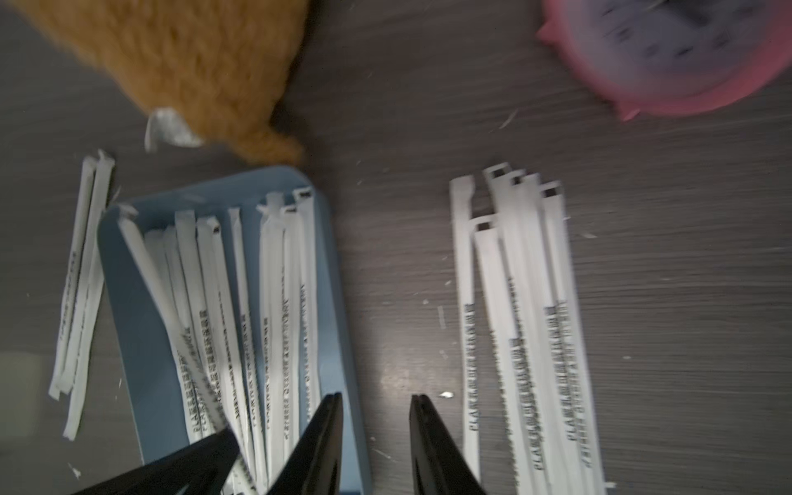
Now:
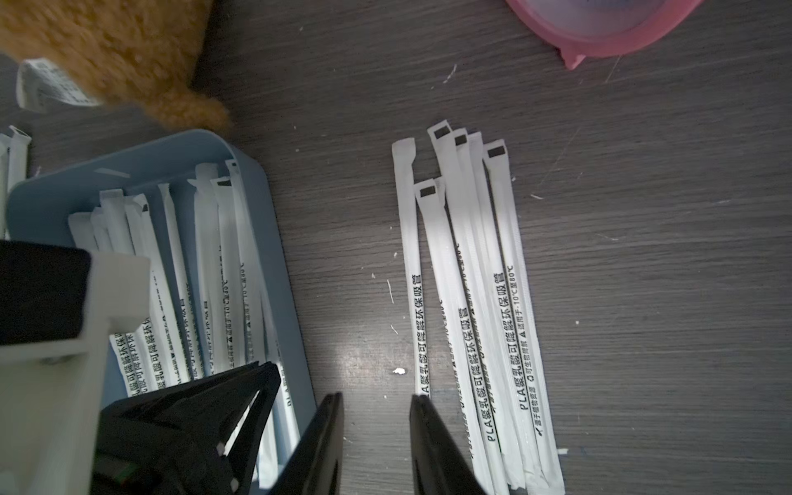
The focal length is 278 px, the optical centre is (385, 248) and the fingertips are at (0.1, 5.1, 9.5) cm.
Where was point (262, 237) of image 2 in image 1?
[323, 262]
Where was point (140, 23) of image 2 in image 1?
[248, 79]
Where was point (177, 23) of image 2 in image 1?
[272, 76]
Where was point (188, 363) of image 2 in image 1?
[244, 375]
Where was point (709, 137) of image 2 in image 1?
[762, 187]
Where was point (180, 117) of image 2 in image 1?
[265, 155]
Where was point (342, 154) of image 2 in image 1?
[402, 188]
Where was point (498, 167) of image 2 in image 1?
[552, 206]
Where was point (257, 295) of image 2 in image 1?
[315, 315]
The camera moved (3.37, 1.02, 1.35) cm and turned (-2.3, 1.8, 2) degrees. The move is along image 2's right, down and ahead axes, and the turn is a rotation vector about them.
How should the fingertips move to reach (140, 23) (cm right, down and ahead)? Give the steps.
In image 1: (248, 79)
Lens distortion: small
With the camera's turn undone = (248, 79) rotated by (2.3, -1.8, -2) degrees = (227, 66)
Disparity in x = 227 - 140 = 87 px
Pixels from centre = 227 - 385 = -158 px
Depth = (focal length × move right - pixels from centre × move ahead) / disparity = (278 × 3.37 - (-158) × 1.35) / 87 = (936.86 - (-213.3)) / 87 = 1150.16 / 87 = 13.2 cm
Right of the camera ≈ -11.7 cm
Down from the camera ≈ -10.0 cm
Offset = (right, down, depth) - fingertips = (-11.7, -10.0, 13.2) - (0.1, 5.1, 9.5) = (-11.8, -15.1, 3.7) cm
Would closing now pinch that exact spot? no
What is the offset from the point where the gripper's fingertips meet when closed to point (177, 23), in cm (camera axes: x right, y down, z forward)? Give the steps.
In image 1: (272, 76)
Lens distortion: small
With the camera's turn undone = (272, 76) rotated by (2.3, -1.8, -2) degrees = (252, 62)
Disparity in x = 252 - 177 = 75 px
Pixels from centre = 252 - 385 = -133 px
Depth = (focal length × move right - pixels from centre × move ahead) / disparity = (278 × 3.37 - (-133) × 1.35) / 75 = (936.86 - (-179.55)) / 75 = 1116.41 / 75 = 14.9 cm
Right of the camera ≈ -11.1 cm
Down from the camera ≈ -11.3 cm
Offset = (right, down, depth) - fingertips = (-11.1, -11.3, 14.9) - (0.1, 5.1, 9.5) = (-11.2, -16.4, 5.4) cm
Would closing now pinch that exact spot? no
